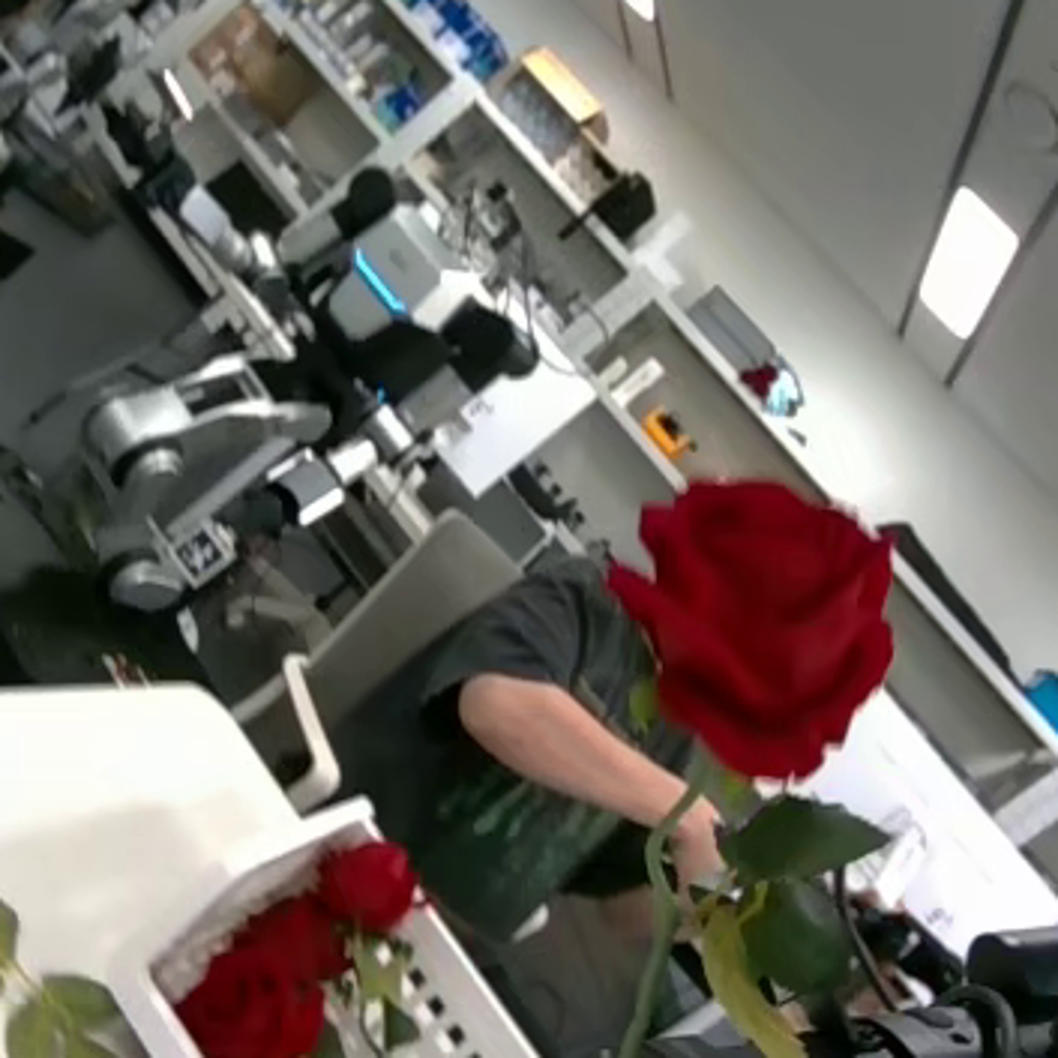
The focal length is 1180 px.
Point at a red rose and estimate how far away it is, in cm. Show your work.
Position in the image: (367, 888)
Edges: (319, 888), (415, 888)
Span in pixels = 415 - 319 = 96 px
True span: about 6.8 cm
Depth = focal length * true span / span in pixels = 1180 * 6.8 / 96 = 83.6 cm
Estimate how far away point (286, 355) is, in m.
2.390
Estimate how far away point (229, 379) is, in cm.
224.7
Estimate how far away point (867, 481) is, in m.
5.430
